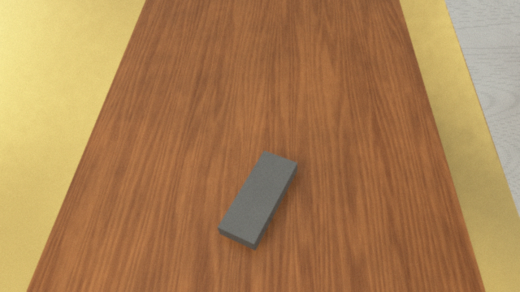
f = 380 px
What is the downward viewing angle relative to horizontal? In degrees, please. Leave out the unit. 53
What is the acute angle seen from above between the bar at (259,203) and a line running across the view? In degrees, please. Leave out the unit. 63
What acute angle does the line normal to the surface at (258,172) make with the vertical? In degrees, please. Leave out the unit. 0
